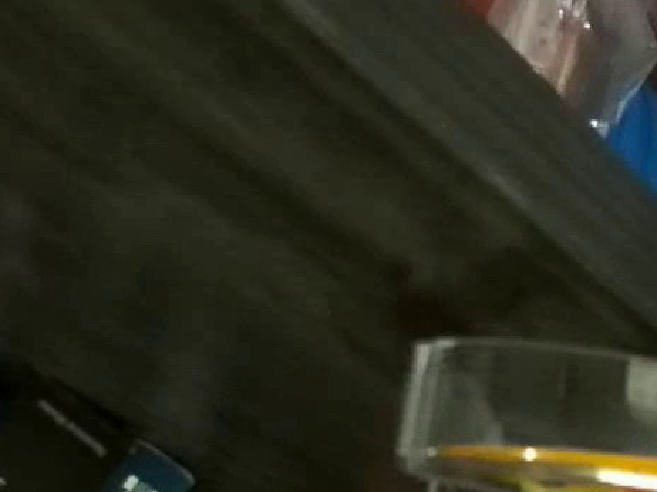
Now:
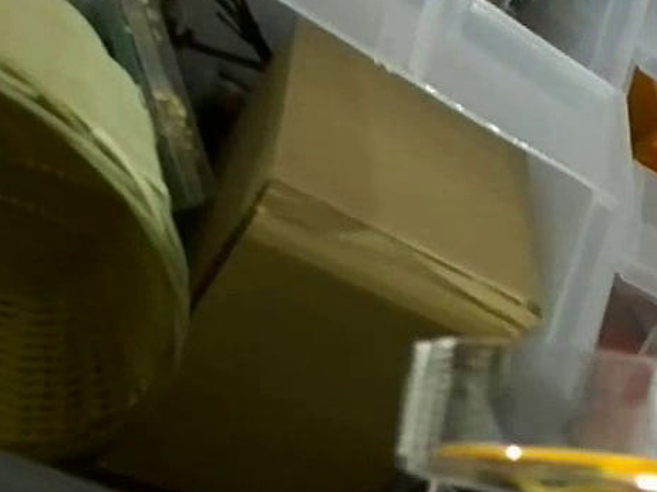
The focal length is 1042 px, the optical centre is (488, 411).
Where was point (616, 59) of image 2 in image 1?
out of view
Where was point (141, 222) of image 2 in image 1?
out of view
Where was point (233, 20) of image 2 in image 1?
out of view
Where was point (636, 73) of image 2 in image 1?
out of view
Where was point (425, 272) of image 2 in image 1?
out of view
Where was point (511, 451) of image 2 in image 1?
moved
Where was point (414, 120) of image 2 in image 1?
out of view
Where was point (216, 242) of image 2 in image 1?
out of view
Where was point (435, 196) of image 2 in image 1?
out of view
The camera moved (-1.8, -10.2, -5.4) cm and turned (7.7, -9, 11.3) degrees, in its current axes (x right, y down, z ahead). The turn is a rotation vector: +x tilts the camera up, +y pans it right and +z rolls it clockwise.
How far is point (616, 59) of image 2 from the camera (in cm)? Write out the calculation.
Same point in image 1: out of view, so can't triangulate
Depth ~ 41.1 cm
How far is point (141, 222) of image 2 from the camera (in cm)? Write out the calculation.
Same point in image 1: out of view, so can't triangulate
Depth ~ 27.0 cm
